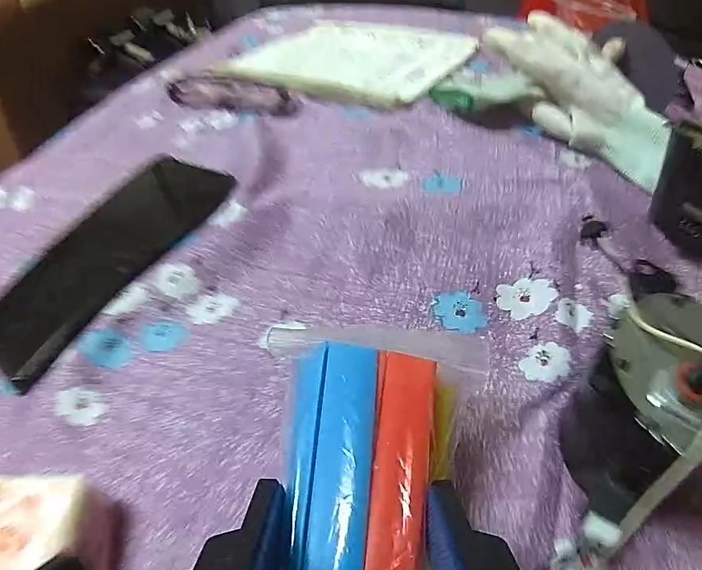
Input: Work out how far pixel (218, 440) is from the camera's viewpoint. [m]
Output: 0.169m.
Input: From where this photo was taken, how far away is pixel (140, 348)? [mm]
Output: 202mm.
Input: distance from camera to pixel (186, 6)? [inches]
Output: 55.4in.
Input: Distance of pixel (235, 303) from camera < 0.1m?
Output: No.
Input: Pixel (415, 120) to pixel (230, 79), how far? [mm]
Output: 172mm.
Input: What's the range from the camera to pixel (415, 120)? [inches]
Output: 12.8in.
